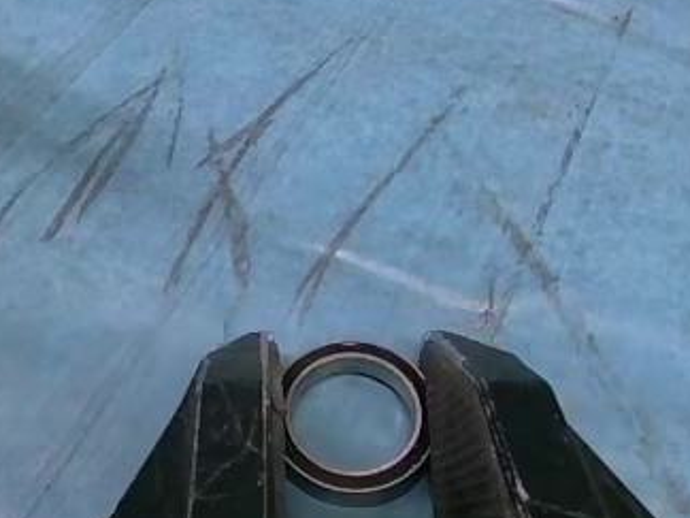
The actual distance between the spot at pixel (490, 393) and the spot at pixel (30, 433) is close to two inches.
From the viewpoint of this photo, the spot at pixel (201, 150) is five inches away.
Seen from the camera, the spot at pixel (30, 433) lies at a depth of four inches.
The camera is separated from the spot at pixel (237, 357) by three inches.
The spot at pixel (201, 150) and the spot at pixel (20, 175) sit about one inch from each other.
The distance from the camera to the spot at pixel (490, 393) comes out to three inches.
